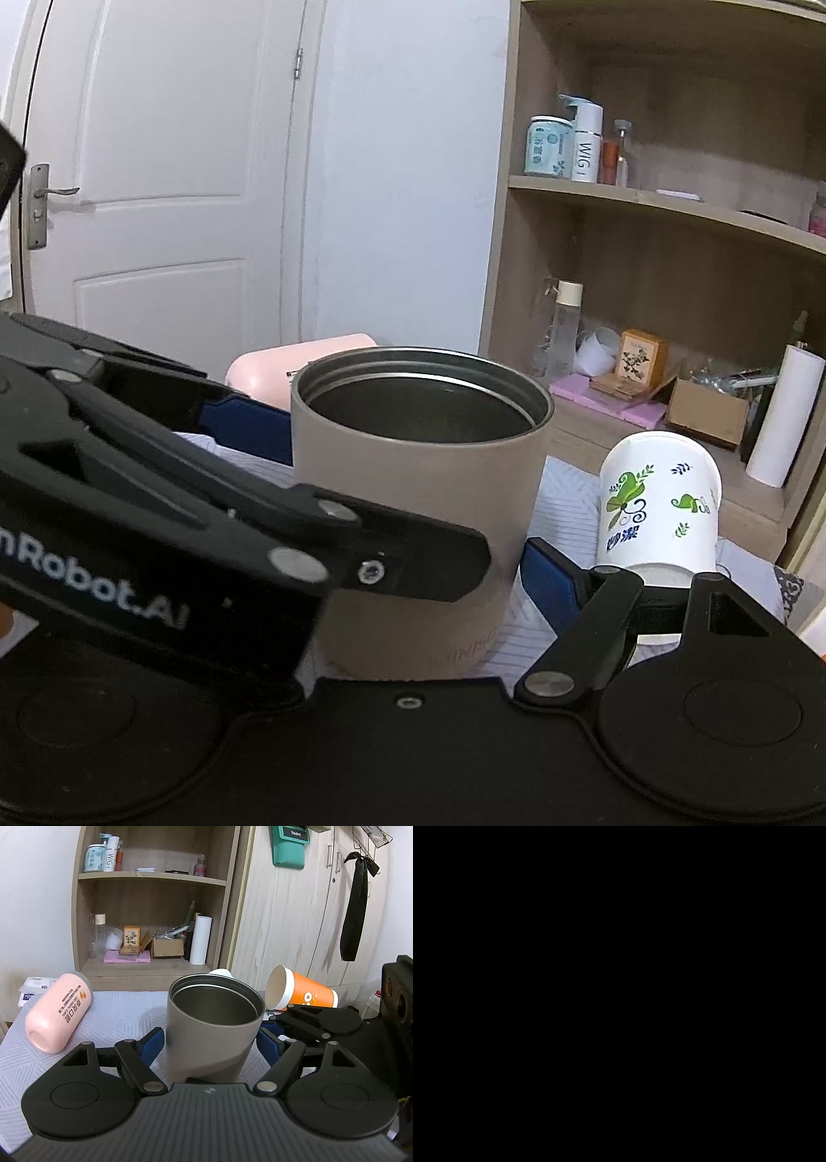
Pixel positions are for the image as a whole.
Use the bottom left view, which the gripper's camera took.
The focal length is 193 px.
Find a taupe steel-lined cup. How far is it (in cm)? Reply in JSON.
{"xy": [212, 1030], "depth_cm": 10.9}
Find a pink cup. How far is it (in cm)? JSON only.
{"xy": [59, 1015], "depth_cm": 16.1}
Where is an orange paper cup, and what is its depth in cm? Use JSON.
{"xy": [299, 994], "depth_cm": 29.8}
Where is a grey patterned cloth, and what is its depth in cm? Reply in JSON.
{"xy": [124, 1012], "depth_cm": 26.3}
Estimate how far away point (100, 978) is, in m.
0.534
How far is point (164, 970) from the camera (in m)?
0.628
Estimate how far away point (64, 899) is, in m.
0.651
